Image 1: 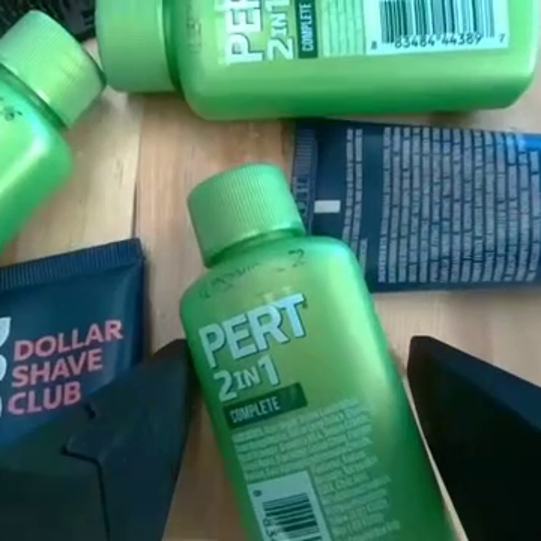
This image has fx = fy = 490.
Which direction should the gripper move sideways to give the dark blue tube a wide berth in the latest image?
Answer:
Left.
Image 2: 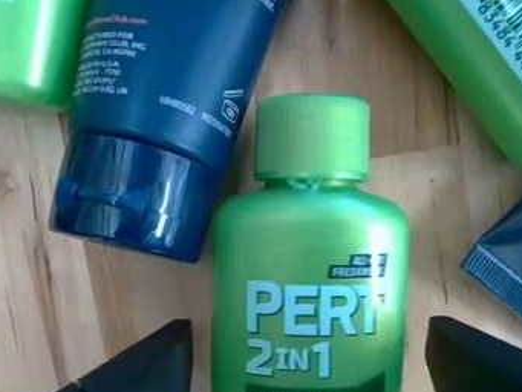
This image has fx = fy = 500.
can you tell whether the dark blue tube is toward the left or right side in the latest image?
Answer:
Left.
